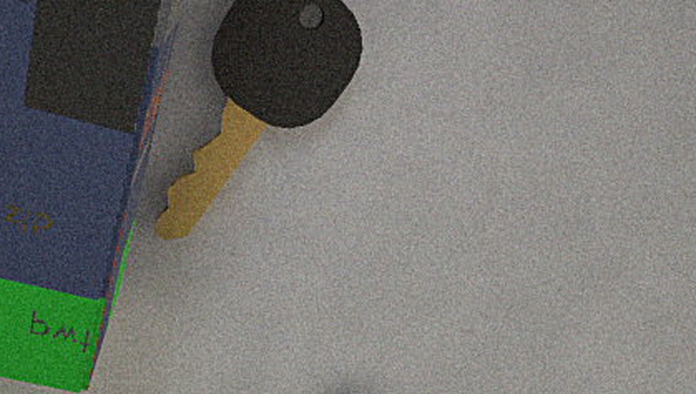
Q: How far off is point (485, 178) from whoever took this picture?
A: 126 millimetres
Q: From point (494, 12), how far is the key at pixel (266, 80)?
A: 40 millimetres
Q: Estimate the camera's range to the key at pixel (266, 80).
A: 109 millimetres
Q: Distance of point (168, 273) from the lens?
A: 122 millimetres
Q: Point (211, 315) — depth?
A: 127 millimetres
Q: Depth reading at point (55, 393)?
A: 128 millimetres
